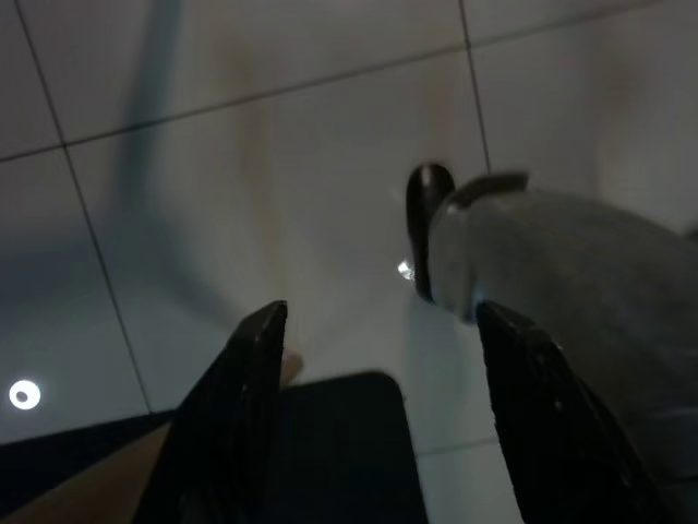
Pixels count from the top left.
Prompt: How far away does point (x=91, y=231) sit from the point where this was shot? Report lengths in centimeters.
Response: 61.5 cm

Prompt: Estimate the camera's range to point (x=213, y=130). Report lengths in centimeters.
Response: 58.3 cm

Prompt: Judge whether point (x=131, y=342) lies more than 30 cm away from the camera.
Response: Yes

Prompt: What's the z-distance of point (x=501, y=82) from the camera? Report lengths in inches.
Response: 22.7 in

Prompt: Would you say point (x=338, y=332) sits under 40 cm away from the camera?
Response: No

